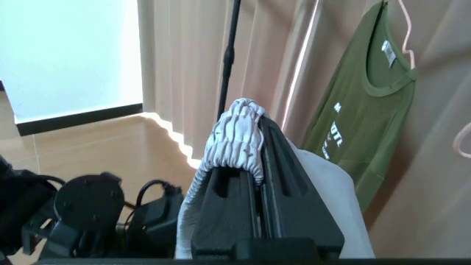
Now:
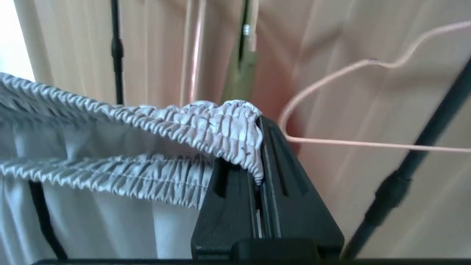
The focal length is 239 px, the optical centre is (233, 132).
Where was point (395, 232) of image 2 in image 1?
out of view
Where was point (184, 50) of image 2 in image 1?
[286, 60]
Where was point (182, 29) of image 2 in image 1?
[287, 41]
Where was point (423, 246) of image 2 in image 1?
out of view
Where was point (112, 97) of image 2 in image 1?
[206, 99]
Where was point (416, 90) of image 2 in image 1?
out of view
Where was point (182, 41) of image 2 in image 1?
[285, 52]
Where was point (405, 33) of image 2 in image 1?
out of view
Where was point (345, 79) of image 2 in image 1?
out of view
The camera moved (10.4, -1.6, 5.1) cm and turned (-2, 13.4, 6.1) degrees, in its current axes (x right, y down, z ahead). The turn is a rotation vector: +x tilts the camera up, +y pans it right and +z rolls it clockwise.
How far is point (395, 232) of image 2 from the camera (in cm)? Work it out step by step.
In image 1: out of view, so can't triangulate
Depth by eye ≈ 61.4 cm
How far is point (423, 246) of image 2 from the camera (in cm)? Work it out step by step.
In image 1: out of view, so can't triangulate
Depth by eye ≈ 60.1 cm
